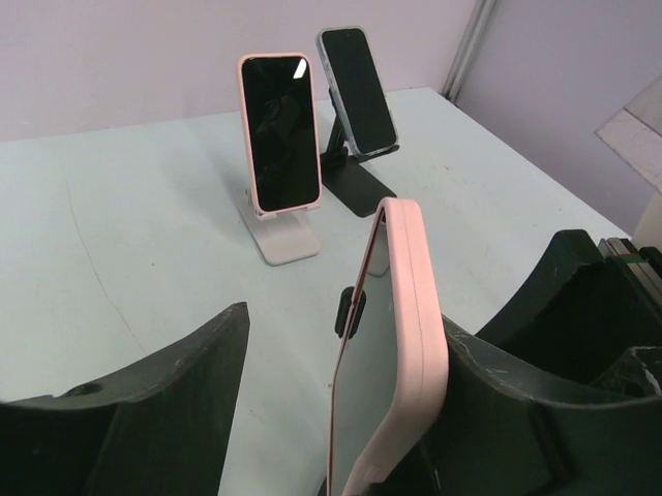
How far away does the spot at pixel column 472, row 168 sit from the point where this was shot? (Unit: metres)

0.646

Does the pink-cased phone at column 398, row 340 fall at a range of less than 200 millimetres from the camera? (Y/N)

Y.

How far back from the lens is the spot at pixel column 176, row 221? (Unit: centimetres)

45.4

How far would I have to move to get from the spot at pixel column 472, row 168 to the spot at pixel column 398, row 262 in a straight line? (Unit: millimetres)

591

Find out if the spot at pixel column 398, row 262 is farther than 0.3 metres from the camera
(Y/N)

N.

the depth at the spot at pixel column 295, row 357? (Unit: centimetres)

36.9

